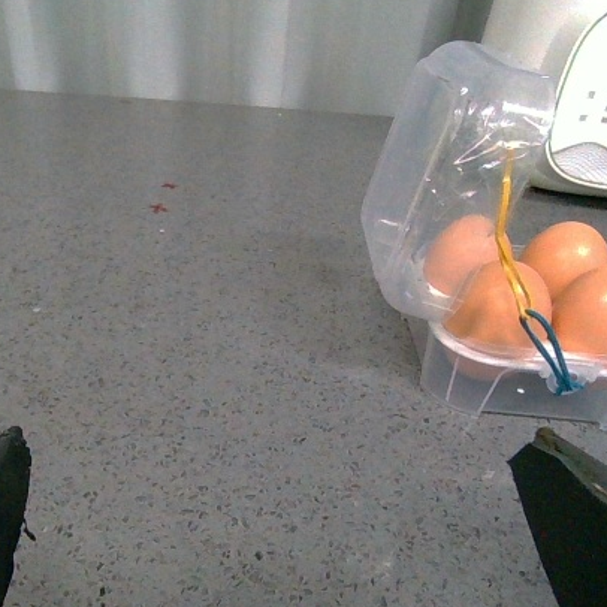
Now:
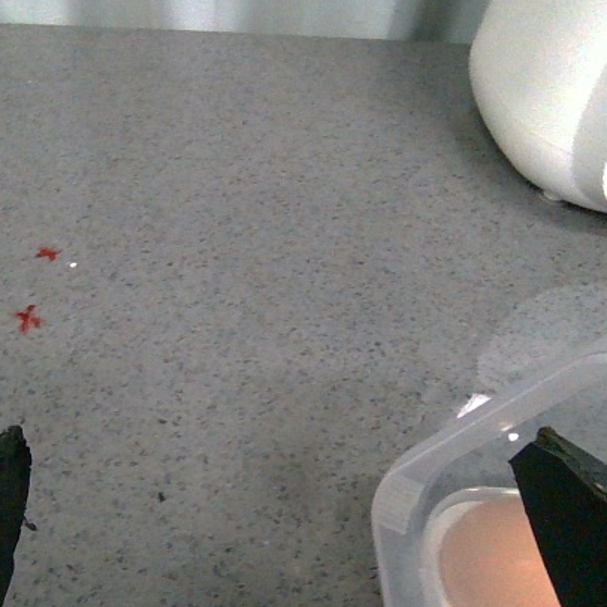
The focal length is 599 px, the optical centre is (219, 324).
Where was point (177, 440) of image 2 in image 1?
[255, 253]
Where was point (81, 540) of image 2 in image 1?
[195, 280]
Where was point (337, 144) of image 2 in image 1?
[367, 155]
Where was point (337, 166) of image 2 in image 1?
[366, 164]
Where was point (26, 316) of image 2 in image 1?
[156, 204]
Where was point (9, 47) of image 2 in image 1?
[137, 104]
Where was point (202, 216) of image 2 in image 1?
[272, 177]
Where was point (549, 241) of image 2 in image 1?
[517, 202]
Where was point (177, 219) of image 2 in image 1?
[254, 177]
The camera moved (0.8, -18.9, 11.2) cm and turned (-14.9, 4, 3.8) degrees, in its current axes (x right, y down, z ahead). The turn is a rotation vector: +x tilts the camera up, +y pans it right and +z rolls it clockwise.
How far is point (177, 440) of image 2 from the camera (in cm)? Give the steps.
Match in image 1: (255, 253)
Lens distortion: small
Without the rotation = (255, 253) rotated by (14.9, -4, -3.8) degrees = (203, 85)
Disparity in y = 85 - 440 = -355 px
Pixels from centre = 85 - 324 = -239 px
Depth = (focal length * move down - pixels from centre * move ahead) / disparity = (599 * (-18.9) - (-239) * 11.2) / (-355) = (-11321.1 - (-2676.8)) / (-355) = -8644.3 / (-355) = 24.4 cm
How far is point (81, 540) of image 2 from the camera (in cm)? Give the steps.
Match in image 1: (195, 280)
Lens distortion: small
Without the rotation = (195, 280) rotated by (14.9, -4, -3.8) degrees = (142, 119)
Disparity in y = 119 - 540 = -421 px
Pixels from centre = 119 - 324 = -205 px
Depth = (focal length * move down - pixels from centre * move ahead) / disparity = (599 * (-18.9) - (-205) * 11.2) / (-421) = (-11321.1 - (-2296)) / (-421) = -9025.1 / (-421) = 21.4 cm
